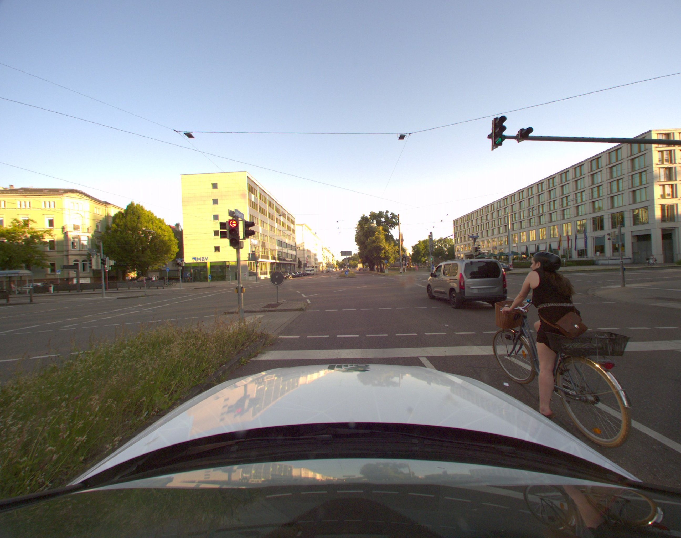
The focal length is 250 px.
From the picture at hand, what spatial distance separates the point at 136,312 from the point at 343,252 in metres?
35.6

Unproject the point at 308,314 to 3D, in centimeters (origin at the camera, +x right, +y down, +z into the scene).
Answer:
(-132, 164, 904)

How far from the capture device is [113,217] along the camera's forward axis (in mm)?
46210

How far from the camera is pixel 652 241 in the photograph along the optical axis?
4446cm

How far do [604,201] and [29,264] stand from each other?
10501 centimetres

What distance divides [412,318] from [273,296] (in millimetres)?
10600

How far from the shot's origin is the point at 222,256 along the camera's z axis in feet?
175

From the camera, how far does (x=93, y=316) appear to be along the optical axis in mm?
12014

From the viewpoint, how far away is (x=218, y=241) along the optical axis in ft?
175

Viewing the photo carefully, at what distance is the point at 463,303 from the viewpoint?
890 cm

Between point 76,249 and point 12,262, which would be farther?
point 76,249

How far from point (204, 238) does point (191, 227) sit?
3.60m

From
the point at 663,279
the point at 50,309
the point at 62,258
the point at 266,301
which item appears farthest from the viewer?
the point at 62,258

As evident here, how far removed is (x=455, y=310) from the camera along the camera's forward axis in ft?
29.7

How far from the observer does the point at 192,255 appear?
53675 millimetres

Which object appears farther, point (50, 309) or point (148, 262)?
point (148, 262)

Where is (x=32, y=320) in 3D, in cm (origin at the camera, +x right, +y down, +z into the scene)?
(-1468, 244, 1198)

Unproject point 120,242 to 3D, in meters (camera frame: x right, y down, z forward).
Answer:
(-37.85, -4.16, 42.99)

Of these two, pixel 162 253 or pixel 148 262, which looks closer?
pixel 148 262

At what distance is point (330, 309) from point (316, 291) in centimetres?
768

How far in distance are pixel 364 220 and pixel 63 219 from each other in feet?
194

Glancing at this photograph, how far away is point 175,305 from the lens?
1432 centimetres

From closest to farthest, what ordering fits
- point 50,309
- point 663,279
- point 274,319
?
point 274,319 < point 50,309 < point 663,279
